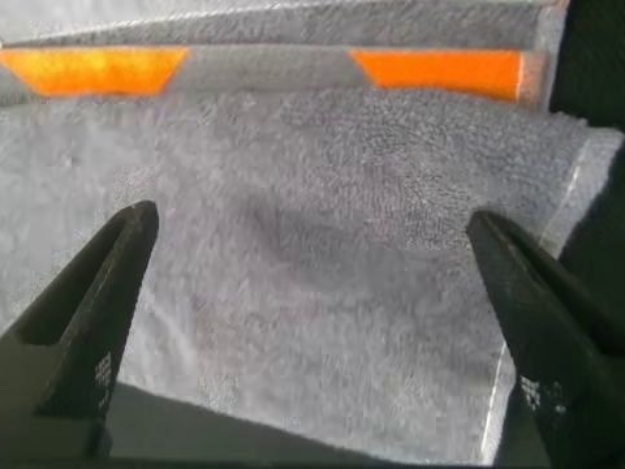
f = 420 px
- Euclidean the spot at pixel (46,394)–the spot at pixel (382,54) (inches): 5
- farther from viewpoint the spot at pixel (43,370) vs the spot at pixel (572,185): spot at pixel (572,185)
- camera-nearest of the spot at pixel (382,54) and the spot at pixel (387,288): spot at pixel (382,54)
